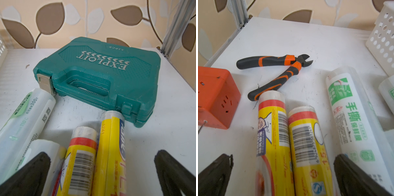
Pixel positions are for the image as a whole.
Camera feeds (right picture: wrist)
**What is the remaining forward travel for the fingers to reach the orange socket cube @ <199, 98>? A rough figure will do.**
0.05 metres along the approach axis.

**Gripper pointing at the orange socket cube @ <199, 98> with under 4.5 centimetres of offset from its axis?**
no

